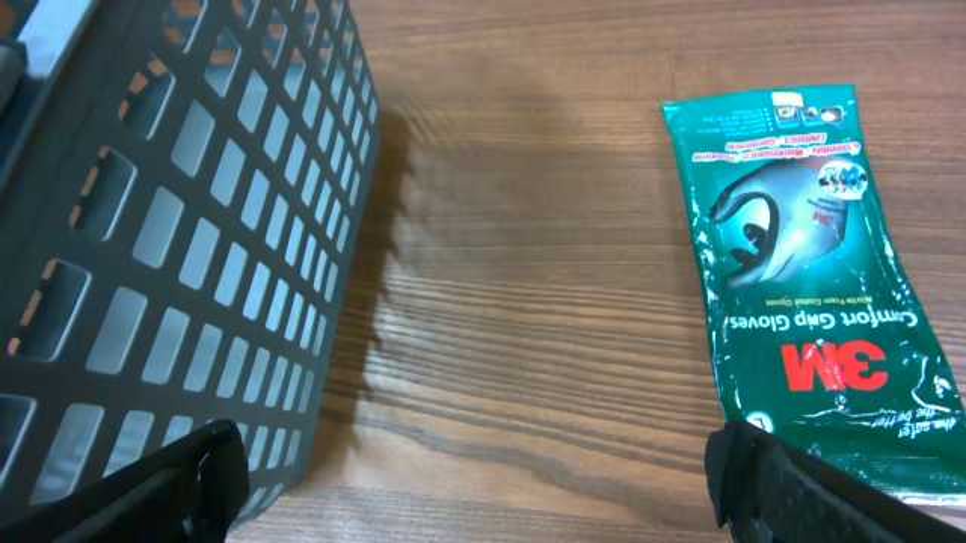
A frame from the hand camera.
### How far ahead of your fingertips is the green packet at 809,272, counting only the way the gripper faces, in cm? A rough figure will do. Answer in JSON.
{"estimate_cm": 22}

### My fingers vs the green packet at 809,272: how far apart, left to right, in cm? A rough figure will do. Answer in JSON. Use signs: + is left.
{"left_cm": -22}

